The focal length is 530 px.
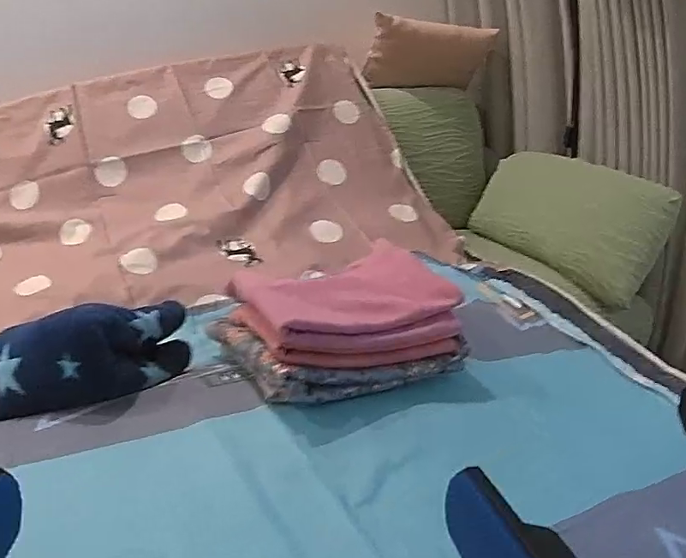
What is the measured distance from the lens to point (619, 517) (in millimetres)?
341

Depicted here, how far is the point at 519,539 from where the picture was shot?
8.3 cm

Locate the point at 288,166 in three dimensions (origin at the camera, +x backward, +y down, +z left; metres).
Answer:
(-1.198, -0.261, 0.121)

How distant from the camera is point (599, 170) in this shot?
3.711 feet

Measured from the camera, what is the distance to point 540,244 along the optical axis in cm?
117.7

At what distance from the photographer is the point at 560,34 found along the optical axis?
1.308 metres

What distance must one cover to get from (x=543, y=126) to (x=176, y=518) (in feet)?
4.781

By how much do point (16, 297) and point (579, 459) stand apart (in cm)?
87.1

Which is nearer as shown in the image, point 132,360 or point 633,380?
point 132,360

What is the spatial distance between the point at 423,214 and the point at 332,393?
82.0cm

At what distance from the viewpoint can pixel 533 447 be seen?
0.432m

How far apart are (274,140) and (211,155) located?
0.152 meters

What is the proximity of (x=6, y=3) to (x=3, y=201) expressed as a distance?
1.861 ft

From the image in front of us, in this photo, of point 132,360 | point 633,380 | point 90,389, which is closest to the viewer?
point 90,389

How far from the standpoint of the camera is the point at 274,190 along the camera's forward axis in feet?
3.790

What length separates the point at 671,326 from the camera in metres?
1.182

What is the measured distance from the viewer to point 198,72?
1.229 metres

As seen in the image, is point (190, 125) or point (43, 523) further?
point (190, 125)

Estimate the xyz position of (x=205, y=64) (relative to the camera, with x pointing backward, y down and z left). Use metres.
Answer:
(-1.242, -0.557, 0.331)

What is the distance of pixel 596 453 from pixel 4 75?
4.624 feet

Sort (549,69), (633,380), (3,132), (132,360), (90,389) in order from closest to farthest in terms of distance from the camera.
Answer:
(90,389), (132,360), (633,380), (3,132), (549,69)

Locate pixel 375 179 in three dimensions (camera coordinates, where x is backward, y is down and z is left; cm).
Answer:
(-126.3, -24.0, -8.3)

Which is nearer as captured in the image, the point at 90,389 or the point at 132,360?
the point at 90,389
